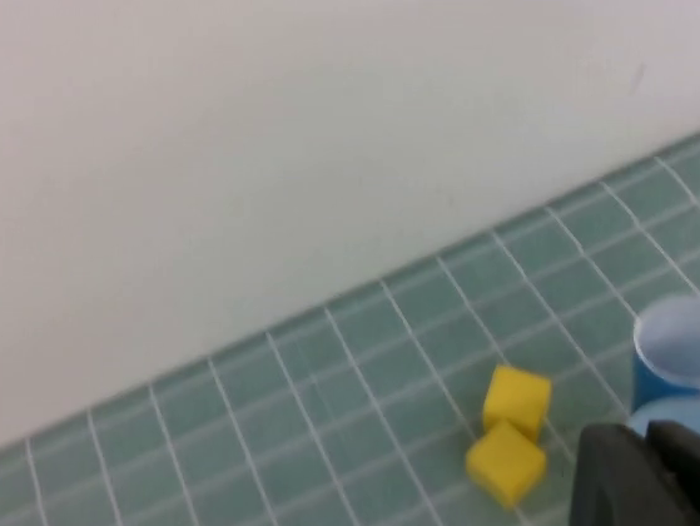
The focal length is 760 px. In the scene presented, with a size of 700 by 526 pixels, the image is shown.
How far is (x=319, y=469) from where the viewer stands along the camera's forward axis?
0.515m

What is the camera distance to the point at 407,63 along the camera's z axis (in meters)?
0.445

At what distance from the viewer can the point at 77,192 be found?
1.359 ft

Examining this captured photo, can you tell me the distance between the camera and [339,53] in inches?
16.49

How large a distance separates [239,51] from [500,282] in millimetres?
281

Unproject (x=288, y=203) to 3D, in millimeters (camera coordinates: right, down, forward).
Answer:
(-40, -38, 493)

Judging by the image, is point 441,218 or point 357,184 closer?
point 357,184

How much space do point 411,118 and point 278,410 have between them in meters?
0.226

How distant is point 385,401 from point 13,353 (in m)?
0.249

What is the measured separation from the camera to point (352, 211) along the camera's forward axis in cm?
52.6

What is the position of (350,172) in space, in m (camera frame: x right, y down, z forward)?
(0.000, -0.059, 0.495)

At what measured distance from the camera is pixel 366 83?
0.442m

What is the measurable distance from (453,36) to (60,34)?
0.215 metres

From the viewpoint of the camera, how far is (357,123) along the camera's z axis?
1.523 ft

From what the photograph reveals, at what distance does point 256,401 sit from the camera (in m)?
0.552

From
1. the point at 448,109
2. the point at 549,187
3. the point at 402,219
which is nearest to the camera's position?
the point at 448,109

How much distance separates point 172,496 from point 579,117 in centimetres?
39.2

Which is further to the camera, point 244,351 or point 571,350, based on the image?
point 244,351

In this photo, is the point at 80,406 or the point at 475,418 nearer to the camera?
the point at 475,418

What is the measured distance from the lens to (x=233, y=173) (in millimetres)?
452

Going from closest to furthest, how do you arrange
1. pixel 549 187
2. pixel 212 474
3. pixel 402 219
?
pixel 212 474
pixel 402 219
pixel 549 187

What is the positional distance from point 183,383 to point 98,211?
18.5 cm

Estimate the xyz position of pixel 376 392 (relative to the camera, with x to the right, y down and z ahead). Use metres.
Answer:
(0.019, 0.093, 0.542)
